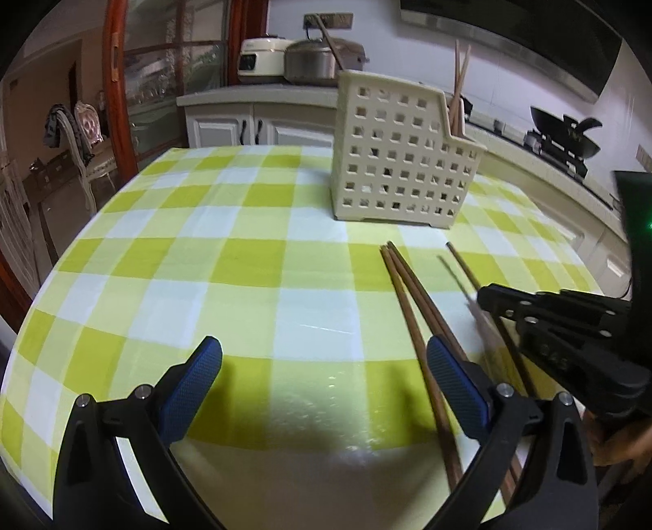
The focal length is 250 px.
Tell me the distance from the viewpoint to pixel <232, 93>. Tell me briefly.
From the lens, pixel <232, 93> is about 0.620 meters away.

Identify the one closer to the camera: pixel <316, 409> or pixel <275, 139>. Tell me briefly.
Of pixel <316, 409> and pixel <275, 139>, the shallower in depth is pixel <316, 409>.

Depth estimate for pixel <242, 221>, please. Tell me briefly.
The estimated depth of pixel <242, 221> from the camera is 0.245 meters.

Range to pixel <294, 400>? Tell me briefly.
Pixel <294, 400> has a depth from the camera of 0.128 meters.

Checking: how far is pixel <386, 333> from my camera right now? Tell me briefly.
Seen from the camera, pixel <386, 333> lies at a depth of 0.165 meters.

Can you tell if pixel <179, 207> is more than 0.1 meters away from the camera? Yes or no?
Yes

